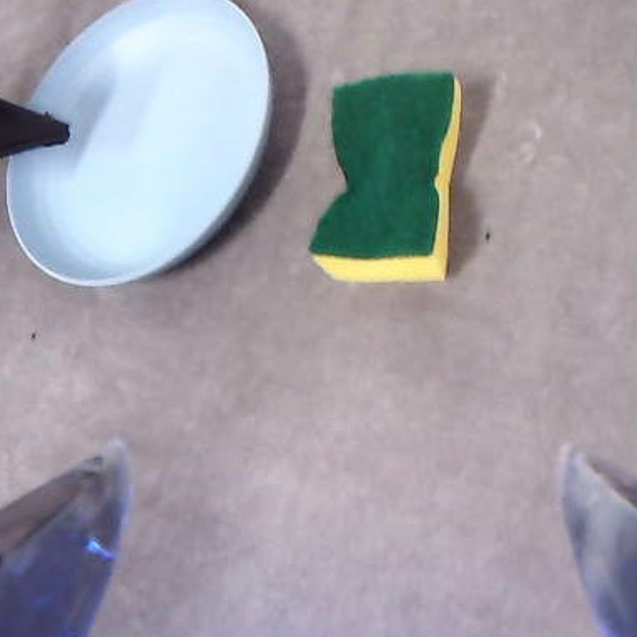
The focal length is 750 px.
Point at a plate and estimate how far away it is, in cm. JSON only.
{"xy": [143, 132], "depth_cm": 48.4}
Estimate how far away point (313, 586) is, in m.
0.356
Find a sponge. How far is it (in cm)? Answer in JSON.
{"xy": [388, 175], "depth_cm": 36.4}
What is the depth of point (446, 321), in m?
0.365
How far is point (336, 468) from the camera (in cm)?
36.8
